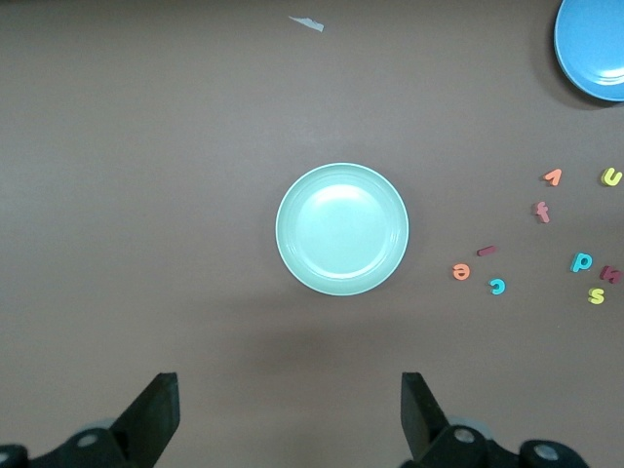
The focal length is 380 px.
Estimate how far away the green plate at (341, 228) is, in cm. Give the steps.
Physical size ~ 19.6 cm
Edges: (295, 276), (388, 182)
Size in pixels = sqrt((388 - 295)**2 + (276 - 182)**2) = 132 px
Distance = focal length * physical size / size in pixels = 380 * 19.6 / 132 = 56.4 cm
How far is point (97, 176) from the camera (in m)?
0.580
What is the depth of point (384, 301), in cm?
59.4
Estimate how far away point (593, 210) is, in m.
0.579
